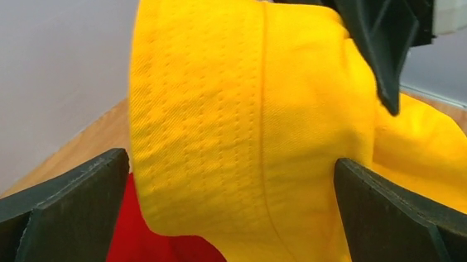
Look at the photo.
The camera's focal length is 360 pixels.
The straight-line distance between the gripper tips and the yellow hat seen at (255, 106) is three centimetres.
